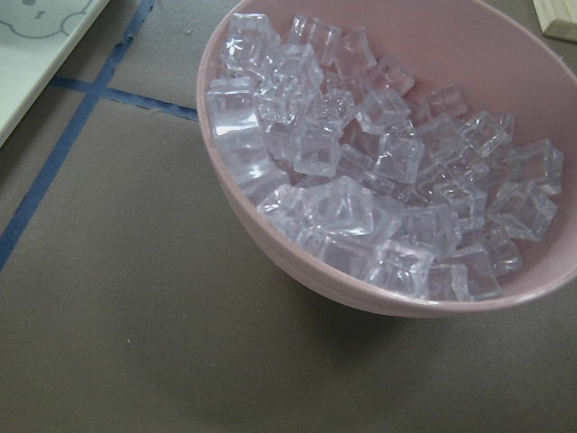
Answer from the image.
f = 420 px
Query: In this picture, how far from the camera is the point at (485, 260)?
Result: 19.5 cm.
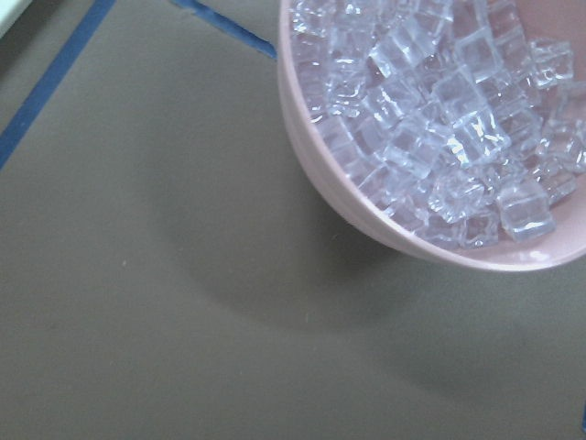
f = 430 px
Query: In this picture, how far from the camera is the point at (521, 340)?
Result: 26.4 cm.
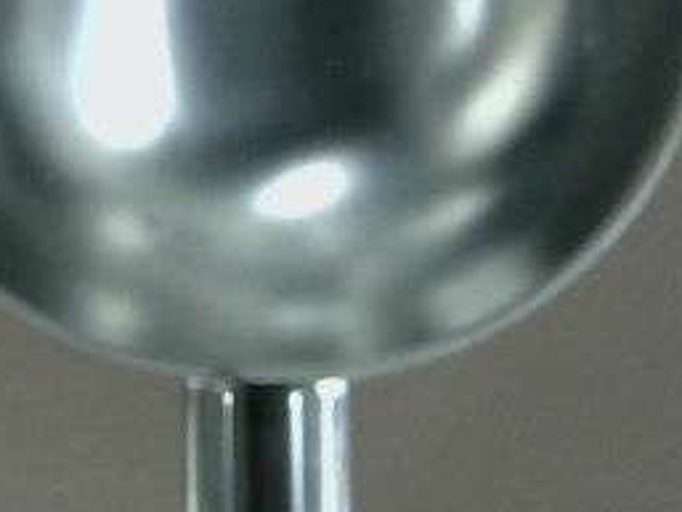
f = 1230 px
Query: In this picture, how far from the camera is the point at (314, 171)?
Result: 10.9 cm.
